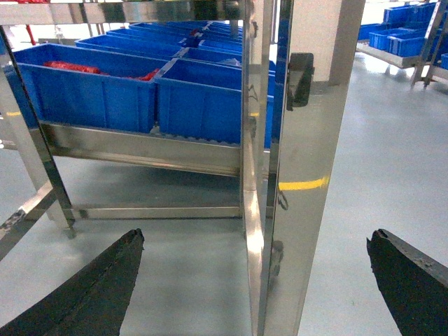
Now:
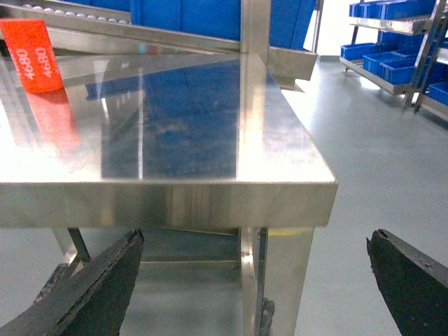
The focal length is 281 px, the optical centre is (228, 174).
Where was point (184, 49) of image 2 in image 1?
out of view
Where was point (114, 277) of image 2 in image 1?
on the gripper
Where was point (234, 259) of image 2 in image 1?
[234, 205]
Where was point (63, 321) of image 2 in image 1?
on the gripper
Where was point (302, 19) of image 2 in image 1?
out of view
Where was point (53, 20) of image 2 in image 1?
out of view
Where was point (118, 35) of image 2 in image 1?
out of view
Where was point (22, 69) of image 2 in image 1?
out of view
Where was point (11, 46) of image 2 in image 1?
out of view
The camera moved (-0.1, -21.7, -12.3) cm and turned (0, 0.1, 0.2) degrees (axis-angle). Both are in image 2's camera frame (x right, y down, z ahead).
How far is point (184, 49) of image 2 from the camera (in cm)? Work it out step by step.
Match in image 1: out of view, so can't triangulate
Estimated depth ≈ 67.7 cm
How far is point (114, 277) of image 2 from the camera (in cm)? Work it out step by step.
Match in image 1: it moves with the camera, so can't triangulate
Estimated depth ≈ 8.2 cm
